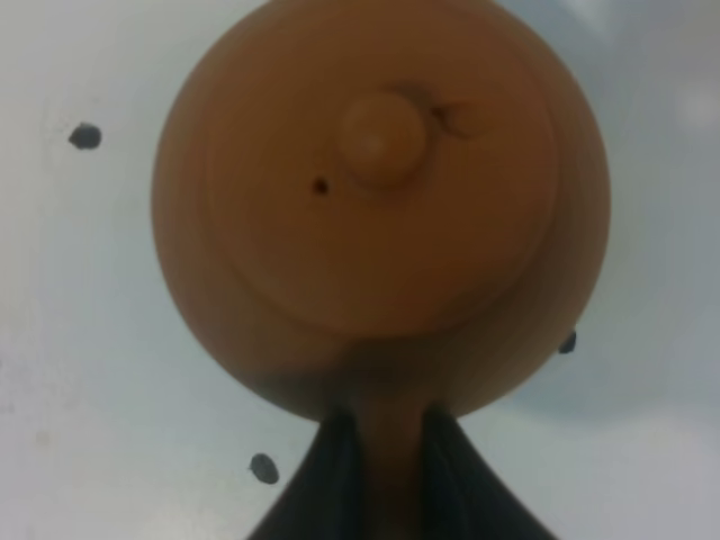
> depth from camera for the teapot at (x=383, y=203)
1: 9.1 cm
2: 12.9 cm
2
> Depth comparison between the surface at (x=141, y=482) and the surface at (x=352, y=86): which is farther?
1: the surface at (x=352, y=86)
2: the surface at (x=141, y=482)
2
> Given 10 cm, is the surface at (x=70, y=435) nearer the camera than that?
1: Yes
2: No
2
